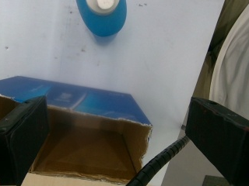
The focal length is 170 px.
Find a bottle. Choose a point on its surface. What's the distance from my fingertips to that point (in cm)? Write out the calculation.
Where the fingertips would meet: pixel (114, 104), depth ≈ 11.4 cm
Bottle: pixel (102, 15), depth ≈ 16.5 cm
Ahead = object depth - fingertip depth = 16.5 - 11.4 = 5.1 cm
Right of the fingertips ≈ -0.7 cm
Down from the fingertips ≈ -8.4 cm
Distance = sqrt(ahead^2 + right^2 + down^2) = sqrt(5.1^2 + (-0.7)^2 + (-8.4)^2) = 9.9 cm
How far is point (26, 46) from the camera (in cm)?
34.9
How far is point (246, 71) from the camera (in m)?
0.410
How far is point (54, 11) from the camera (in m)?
0.335
